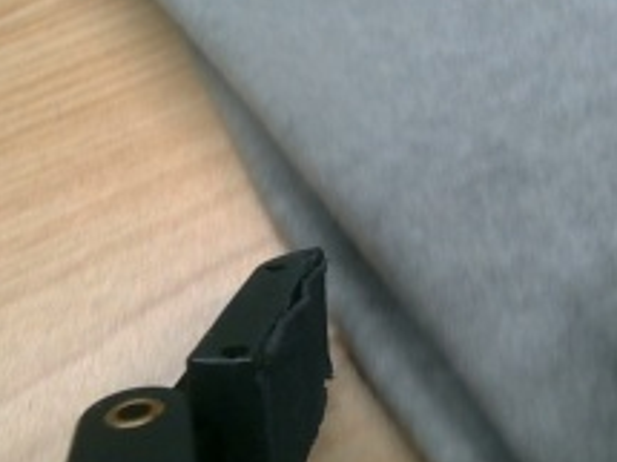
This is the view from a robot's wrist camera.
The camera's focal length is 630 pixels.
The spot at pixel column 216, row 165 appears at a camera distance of 13 cm.
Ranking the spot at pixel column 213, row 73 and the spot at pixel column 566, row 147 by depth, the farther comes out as the spot at pixel column 213, row 73.
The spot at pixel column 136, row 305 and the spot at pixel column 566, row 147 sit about 8 cm from each other.
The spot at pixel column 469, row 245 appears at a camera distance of 10 cm.
